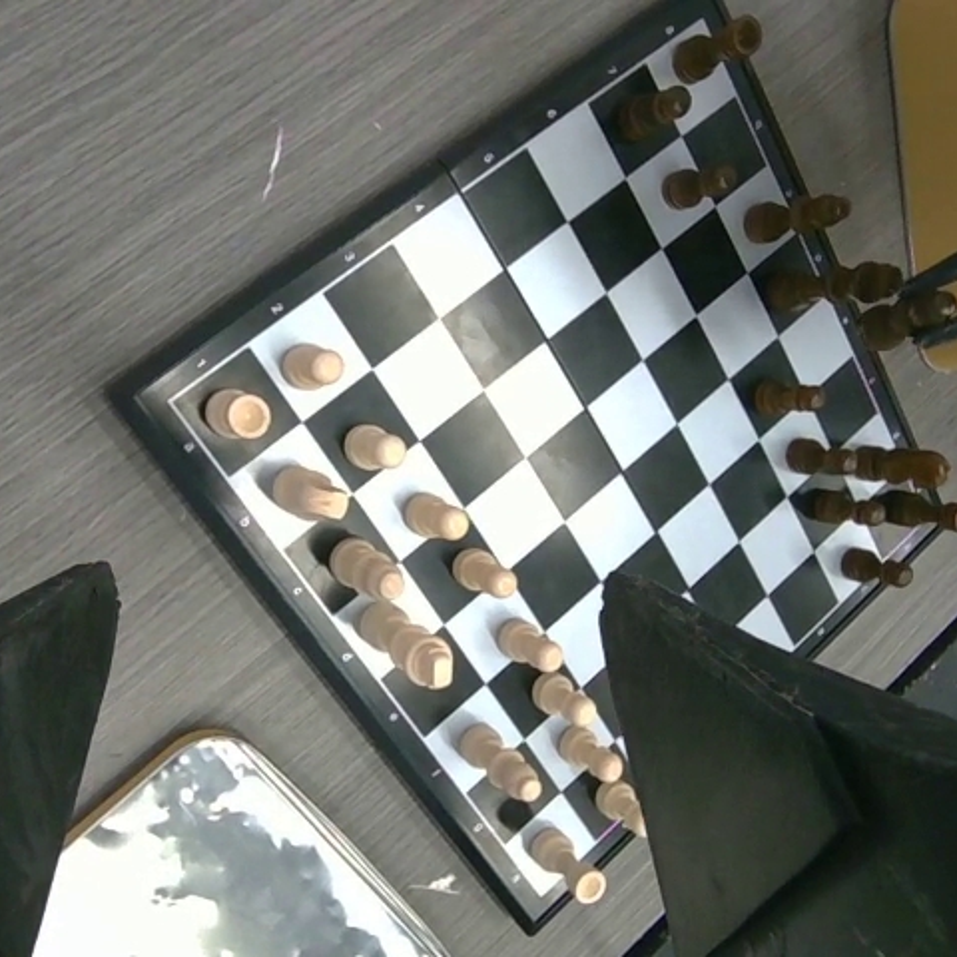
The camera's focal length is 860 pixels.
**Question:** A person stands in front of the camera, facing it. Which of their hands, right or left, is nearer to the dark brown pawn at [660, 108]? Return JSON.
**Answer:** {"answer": "left"}

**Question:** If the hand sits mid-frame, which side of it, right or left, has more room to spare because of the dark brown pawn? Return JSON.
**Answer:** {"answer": "left"}

